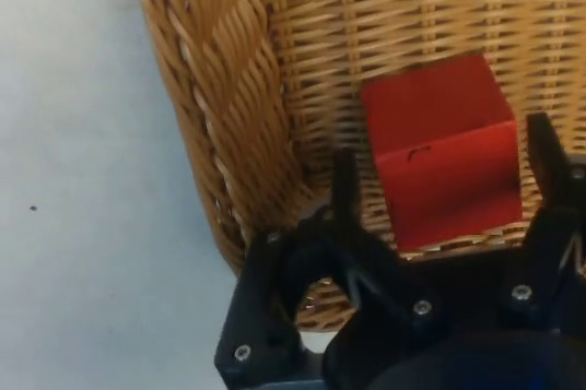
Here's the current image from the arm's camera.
Is the red block small enough across to fit a 10 centimeters opening?
yes
Give the depth of the red block relative to the camera. No need to be exact.
24 centimeters
